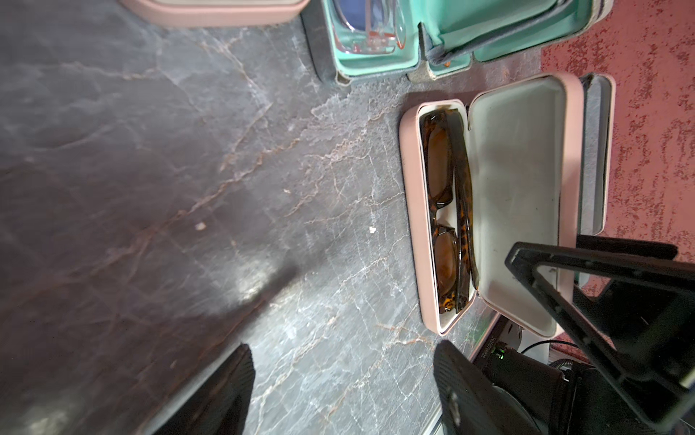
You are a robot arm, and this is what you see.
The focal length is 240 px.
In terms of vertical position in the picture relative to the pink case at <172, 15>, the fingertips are further down.
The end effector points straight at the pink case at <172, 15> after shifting 2.1 in to the left and 4.2 in up.
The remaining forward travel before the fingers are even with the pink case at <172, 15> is 1.2 in.
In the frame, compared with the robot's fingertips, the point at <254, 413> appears lower.
